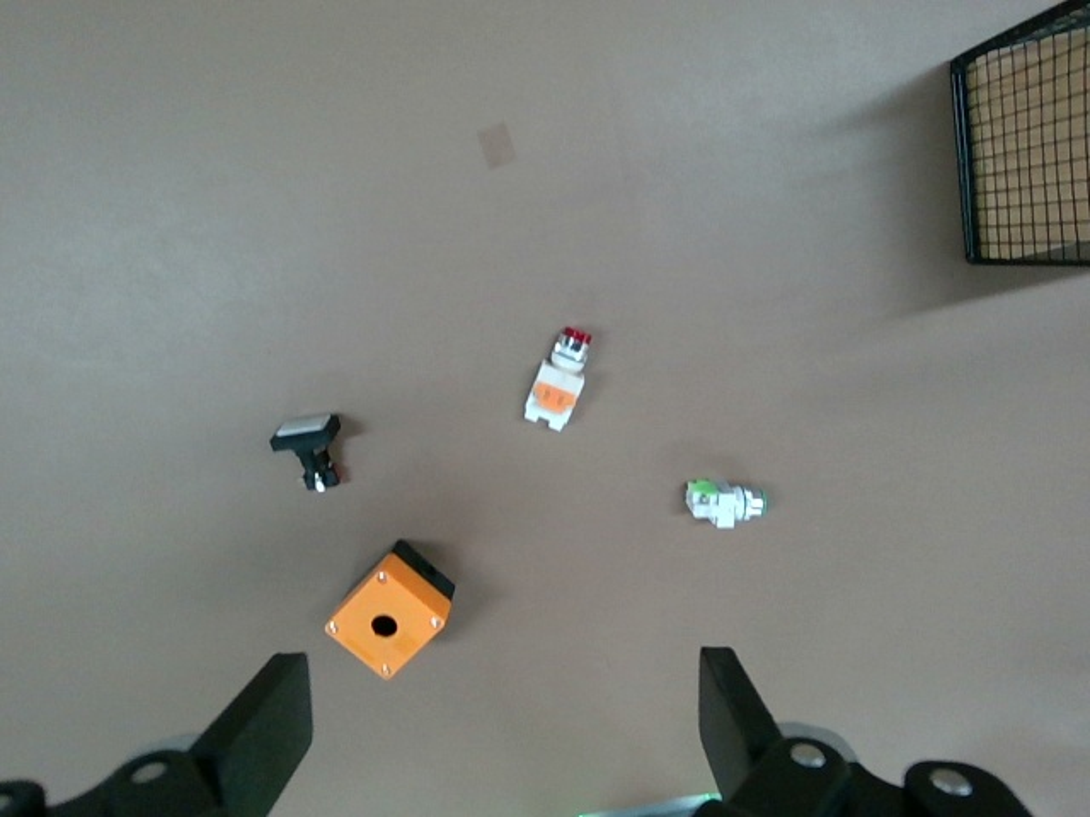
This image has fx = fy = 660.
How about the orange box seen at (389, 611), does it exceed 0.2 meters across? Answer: no
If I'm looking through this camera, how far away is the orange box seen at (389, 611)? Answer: 546 millimeters
